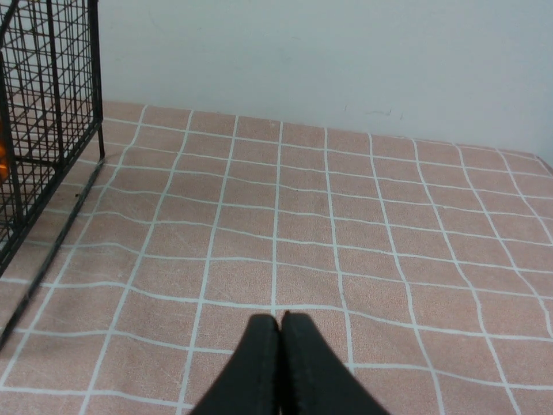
Estimate the camera's range to the spot at <154, 25>. Reply in plain English. Answer: Roughly 544 millimetres.
Estimate the camera's range to the spot at <173, 31>. Reply in plain English. Answer: Roughly 548 millimetres.
Estimate the camera's range to the spot at <68, 194>. Reply in plain English. Answer: Roughly 423 millimetres.
